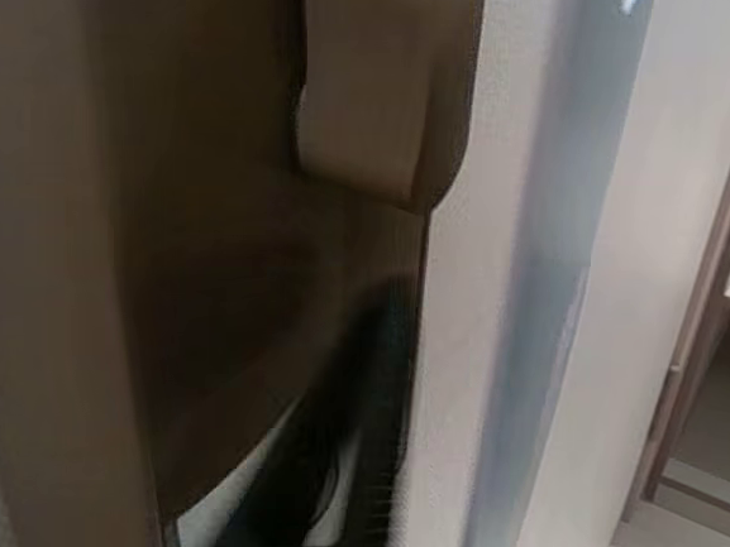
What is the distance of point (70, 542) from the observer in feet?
0.39

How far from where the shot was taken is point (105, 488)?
0.374 ft

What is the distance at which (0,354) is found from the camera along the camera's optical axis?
10.3 centimetres

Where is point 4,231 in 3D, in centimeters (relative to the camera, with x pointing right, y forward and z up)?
(-3.7, 9.4, 0.4)

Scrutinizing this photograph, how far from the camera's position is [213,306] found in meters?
0.12

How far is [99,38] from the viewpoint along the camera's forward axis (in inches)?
3.36

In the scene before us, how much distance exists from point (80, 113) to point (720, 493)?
126.2 centimetres

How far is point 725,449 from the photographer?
1.24 m

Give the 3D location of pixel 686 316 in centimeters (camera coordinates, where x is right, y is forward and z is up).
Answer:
(40.9, 99.6, -5.3)

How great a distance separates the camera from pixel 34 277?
9.7 centimetres

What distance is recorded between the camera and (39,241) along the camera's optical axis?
9.4 centimetres

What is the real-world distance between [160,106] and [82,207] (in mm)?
14

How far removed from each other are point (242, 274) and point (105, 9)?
43 mm

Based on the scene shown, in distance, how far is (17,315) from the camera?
100 millimetres

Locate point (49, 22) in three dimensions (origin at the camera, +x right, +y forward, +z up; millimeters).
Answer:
(-28, 83, 23)
